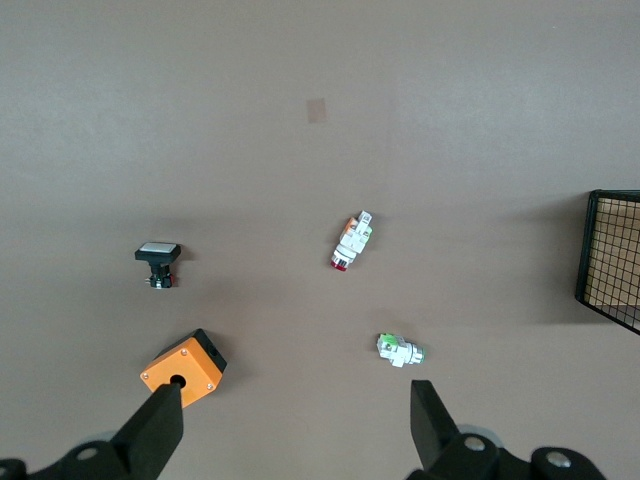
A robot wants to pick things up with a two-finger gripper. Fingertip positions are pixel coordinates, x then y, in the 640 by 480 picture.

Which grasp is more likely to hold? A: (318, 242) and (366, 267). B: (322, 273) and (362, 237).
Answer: A

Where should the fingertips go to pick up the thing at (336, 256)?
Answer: [[334, 231], [368, 247]]

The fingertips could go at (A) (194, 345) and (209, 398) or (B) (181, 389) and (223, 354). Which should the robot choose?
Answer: B

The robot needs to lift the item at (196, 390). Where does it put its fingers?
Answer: [[176, 382], [225, 358]]

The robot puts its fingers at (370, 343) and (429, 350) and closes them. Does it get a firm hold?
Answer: Yes

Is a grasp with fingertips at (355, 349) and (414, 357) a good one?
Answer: No

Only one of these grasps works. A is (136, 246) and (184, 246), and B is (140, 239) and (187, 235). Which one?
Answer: A

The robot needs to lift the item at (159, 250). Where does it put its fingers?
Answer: [[141, 263], [191, 257]]

